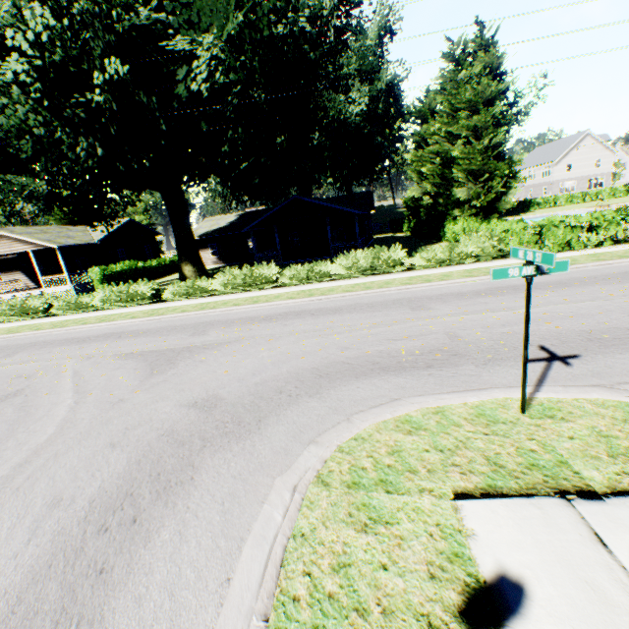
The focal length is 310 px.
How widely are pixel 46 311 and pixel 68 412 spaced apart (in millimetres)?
16682

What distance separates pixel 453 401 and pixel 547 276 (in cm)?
1027

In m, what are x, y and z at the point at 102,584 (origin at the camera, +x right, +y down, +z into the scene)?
(-2.24, 2.86, 3.33)

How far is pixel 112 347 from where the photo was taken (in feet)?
38.0

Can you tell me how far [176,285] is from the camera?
60.7ft

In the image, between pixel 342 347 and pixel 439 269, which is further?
pixel 439 269

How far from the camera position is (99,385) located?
328 inches

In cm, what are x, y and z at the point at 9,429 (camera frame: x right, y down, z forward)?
(-654, 247, 674)

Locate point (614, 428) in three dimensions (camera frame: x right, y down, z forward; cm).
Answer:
(404, 154, 423)

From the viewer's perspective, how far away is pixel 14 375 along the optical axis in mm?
10070

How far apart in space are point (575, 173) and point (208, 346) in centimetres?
7756

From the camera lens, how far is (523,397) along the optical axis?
4699 mm

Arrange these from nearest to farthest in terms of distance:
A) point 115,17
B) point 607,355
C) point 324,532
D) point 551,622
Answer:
point 551,622
point 324,532
point 607,355
point 115,17

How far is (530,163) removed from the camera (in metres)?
67.8

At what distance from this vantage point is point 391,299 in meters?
12.5

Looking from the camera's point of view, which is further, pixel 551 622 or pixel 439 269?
pixel 439 269

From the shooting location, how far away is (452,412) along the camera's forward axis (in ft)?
16.6

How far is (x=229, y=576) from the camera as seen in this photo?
321 centimetres

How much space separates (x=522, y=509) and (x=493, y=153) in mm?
27892

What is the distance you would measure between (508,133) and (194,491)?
6040cm

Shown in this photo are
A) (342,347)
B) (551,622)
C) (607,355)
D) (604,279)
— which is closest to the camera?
(551,622)

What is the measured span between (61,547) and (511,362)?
7.82 metres

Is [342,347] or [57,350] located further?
[57,350]
